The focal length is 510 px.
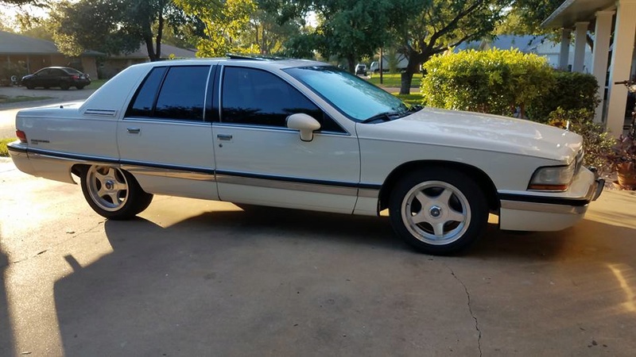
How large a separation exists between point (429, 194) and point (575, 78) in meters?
6.16

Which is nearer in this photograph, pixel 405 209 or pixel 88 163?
pixel 405 209

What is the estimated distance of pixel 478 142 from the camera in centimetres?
402

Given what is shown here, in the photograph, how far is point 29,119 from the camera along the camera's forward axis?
18.5 feet

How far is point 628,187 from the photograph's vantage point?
636 centimetres

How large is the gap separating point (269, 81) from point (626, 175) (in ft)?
15.3

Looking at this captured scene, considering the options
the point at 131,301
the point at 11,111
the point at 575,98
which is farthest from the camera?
the point at 11,111

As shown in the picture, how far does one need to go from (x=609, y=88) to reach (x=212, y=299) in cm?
858

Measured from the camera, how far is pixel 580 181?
4242 millimetres

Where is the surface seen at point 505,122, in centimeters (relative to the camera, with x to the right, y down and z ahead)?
(176, -53, 475)

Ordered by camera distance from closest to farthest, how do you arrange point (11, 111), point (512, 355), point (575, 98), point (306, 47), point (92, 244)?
point (512, 355)
point (92, 244)
point (575, 98)
point (306, 47)
point (11, 111)

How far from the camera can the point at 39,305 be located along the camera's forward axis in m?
3.66

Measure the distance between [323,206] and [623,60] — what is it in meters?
7.21

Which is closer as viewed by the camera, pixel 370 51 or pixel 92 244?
pixel 92 244

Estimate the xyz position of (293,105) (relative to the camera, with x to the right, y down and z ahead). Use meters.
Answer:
(-0.22, -0.67, 4.59)

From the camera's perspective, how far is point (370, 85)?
18.3 feet

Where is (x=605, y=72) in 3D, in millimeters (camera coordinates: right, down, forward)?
(6277, -2318, 11055)

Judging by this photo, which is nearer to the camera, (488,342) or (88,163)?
(488,342)

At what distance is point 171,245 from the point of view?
4.79 meters

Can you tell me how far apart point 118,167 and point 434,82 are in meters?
5.53

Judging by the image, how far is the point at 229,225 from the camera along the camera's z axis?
534 cm

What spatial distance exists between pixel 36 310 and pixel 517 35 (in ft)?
100

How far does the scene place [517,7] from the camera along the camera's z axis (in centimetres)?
2016
